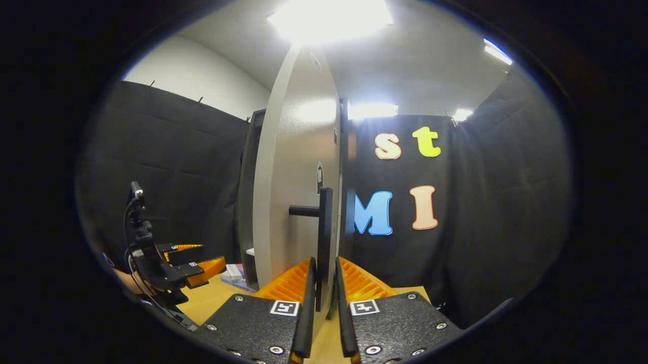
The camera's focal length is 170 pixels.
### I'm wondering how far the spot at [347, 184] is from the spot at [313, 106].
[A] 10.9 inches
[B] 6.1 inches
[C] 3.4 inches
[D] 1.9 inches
[A] 10.9 inches

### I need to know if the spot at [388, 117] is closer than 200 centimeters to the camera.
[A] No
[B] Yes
[B] Yes

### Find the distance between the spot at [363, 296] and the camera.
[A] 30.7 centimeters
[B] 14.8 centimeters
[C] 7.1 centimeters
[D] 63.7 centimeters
[C] 7.1 centimeters

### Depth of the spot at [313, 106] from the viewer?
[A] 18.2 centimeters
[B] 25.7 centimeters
[A] 18.2 centimeters

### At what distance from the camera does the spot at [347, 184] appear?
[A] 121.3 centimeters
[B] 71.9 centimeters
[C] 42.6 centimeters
[C] 42.6 centimeters

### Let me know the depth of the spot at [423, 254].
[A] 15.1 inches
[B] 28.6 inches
[B] 28.6 inches

